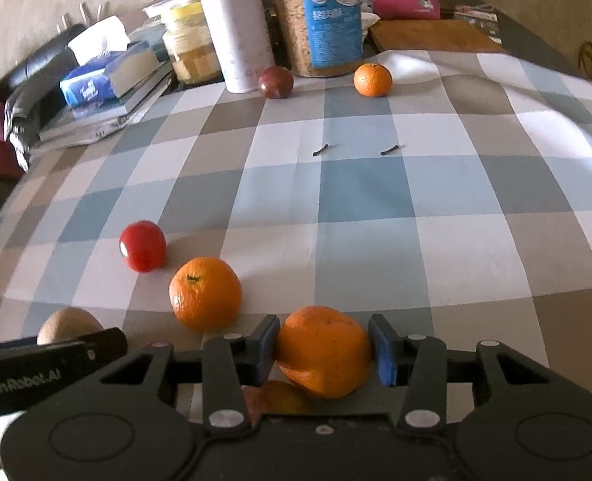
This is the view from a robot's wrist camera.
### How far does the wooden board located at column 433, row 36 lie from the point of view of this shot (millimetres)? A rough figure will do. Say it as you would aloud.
Three hundred seventy-four millimetres.

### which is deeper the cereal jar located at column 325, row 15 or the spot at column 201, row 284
The cereal jar located at column 325, row 15.

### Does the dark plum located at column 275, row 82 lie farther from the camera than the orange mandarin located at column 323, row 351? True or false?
True.

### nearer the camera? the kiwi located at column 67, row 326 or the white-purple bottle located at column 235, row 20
The kiwi.

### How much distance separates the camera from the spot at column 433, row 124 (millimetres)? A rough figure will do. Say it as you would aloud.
Two hundred seventy millimetres.

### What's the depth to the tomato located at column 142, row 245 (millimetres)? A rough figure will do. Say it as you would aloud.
Two hundred eight millimetres.

